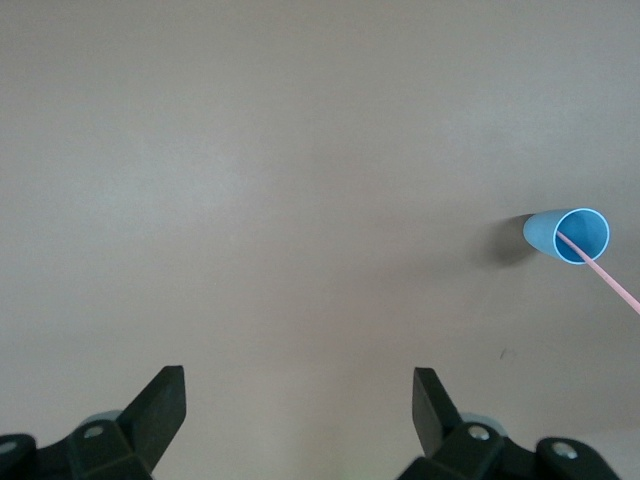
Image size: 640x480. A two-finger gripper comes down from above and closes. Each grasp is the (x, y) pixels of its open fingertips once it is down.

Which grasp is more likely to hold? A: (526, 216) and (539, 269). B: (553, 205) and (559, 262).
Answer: B

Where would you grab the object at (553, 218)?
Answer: [[539, 258], [563, 204]]

